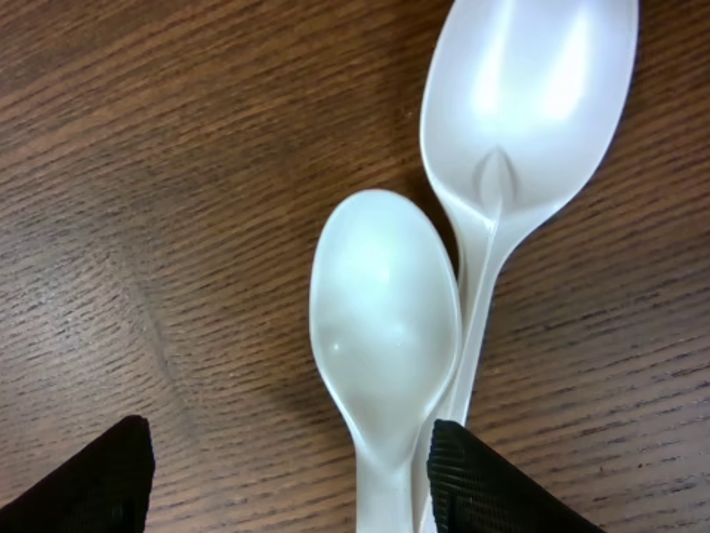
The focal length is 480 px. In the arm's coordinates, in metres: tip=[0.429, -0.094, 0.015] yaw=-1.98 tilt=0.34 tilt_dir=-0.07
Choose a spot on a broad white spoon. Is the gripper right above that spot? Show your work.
Broad white spoon: at (385, 295)
Spot straight below the gripper: (301, 393)
Offset right in the image ≈ 0.019 m
Offset up in the image ≈ 0.027 m
Image right, in the arm's axes = (cos(yaw), sin(yaw)) = (cos(-1.98), sin(-1.98)) = (-0.398, -0.917)
Image up, in the arm's axes = (-sin(yaw), cos(yaw)) = (0.917, -0.398)
Move = offset right × image right + offset up × image up = 0.019 × (-0.398, -0.917) + 0.027 × (0.917, -0.398) = (0.017, -0.028) m
New position = tip + move = (0.429, -0.094) + (0.017, -0.028) = (0.446, -0.122) m
Distance to move = √(0.017² + (-0.028)²) = 0.033 m
Lined up (within 0.02 m)? 0.033 ≥ 0.02, so no
